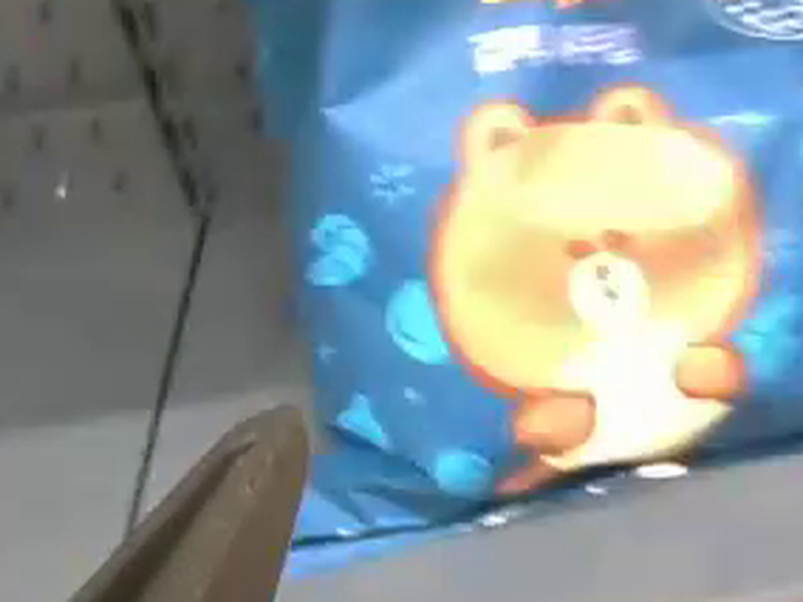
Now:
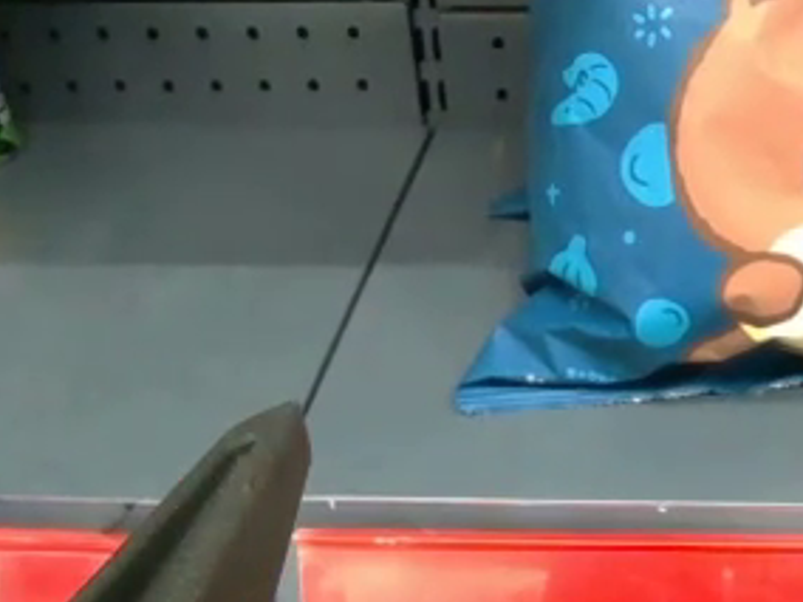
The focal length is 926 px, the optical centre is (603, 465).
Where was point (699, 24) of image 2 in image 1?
[439, 176]
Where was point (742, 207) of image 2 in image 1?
[517, 350]
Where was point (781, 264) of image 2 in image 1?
[567, 398]
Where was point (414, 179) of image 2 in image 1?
[192, 289]
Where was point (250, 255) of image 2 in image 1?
[22, 421]
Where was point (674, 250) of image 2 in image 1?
[457, 401]
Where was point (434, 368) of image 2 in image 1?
hidden
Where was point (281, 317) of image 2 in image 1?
[68, 496]
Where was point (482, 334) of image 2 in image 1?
hidden
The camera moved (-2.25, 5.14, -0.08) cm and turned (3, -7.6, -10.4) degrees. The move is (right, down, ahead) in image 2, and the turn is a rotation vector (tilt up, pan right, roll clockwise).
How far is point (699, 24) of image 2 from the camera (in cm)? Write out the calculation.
Same point in image 1: (439, 176)
Lens distortion: small
Without the rotation = (439, 176) rotated by (-3, 7.6, 10.4) degrees = (613, 218)
Parallax in y = 218 - 24 = 194 px
Pixels from centre = 218 - 465 = -247 px
Depth = (focal length · move down - pixels from centre · move ahead) / parallax = (926 · 5.14 - (-247) · (-0.08)) / 194 = (4759.64 - 19.76) / 194 = 4739.88 / 194 = 24.4 cm
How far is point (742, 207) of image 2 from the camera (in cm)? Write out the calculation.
Same point in image 1: (517, 350)
Lens distortion: small
Without the rotation = (517, 350) rotated by (-3, 7.6, 10.4) degrees = (657, 397)
Parallax in y = 397 - 207 = 190 px
Pixels from centre = 397 - 465 = -68 px
Depth = (focal length · move down - pixels from centre · move ahead) / parallax = (926 · 5.14 - (-68) · (-0.08)) / 190 = (4759.64 - 5.44) / 190 = 4754.2 / 190 = 25.0 cm
